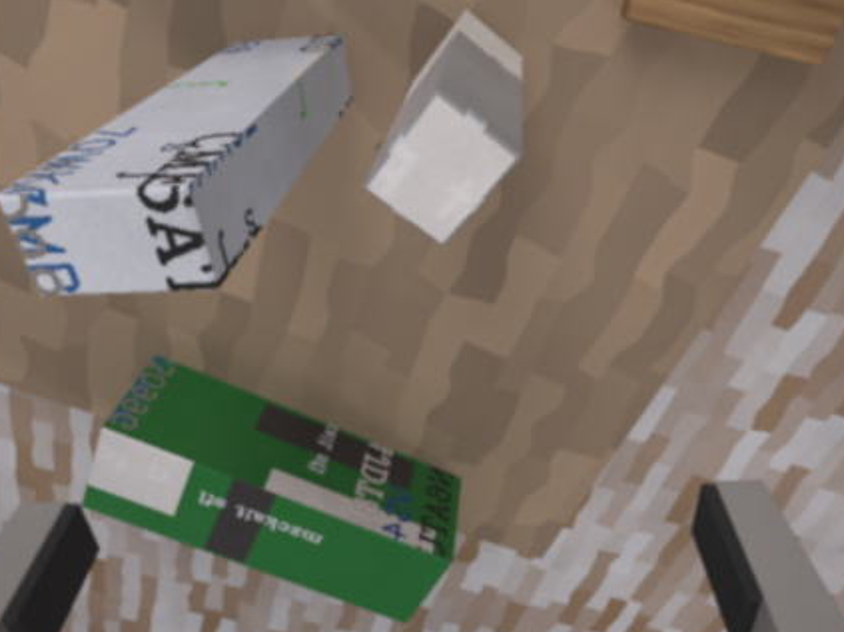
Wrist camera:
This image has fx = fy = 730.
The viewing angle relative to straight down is 32 deg.
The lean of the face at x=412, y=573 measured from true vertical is 90 deg.
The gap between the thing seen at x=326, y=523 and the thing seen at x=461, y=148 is 13.7 centimetres.
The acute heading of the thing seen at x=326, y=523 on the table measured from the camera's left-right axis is 24 deg.
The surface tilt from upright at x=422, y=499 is 0 deg.
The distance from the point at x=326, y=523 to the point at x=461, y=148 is 16.9 centimetres.
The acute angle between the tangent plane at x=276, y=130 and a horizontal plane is 90 deg.
